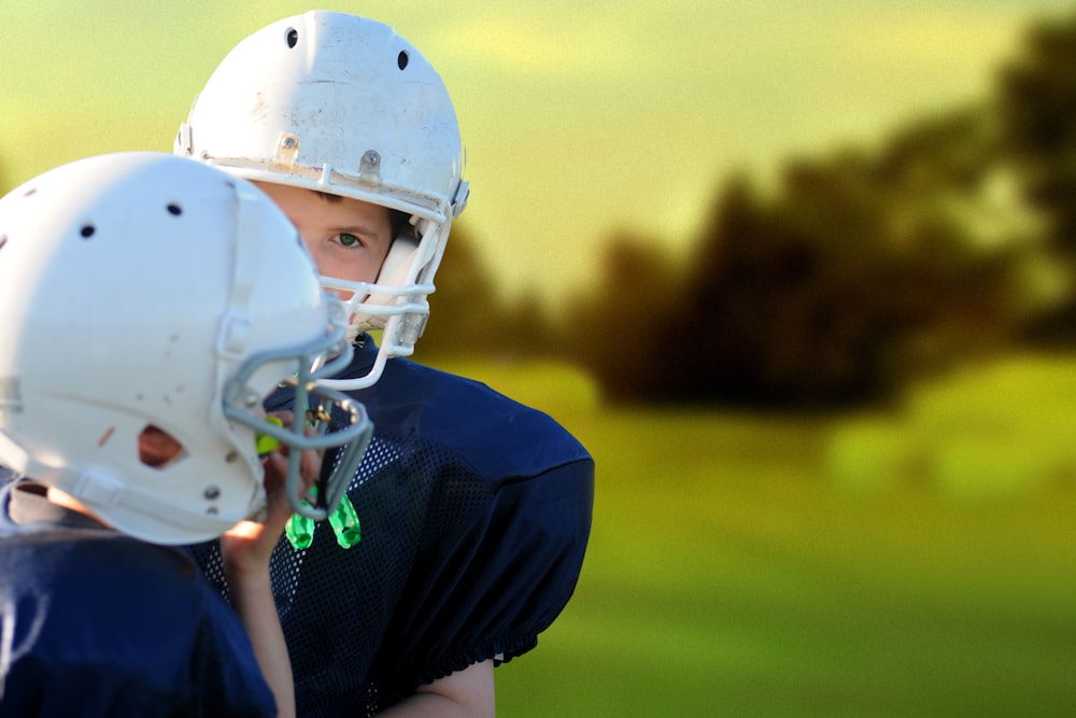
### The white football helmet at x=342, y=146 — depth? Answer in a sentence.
Seen from the camera, the white football helmet at x=342, y=146 lies at a depth of 185 cm.

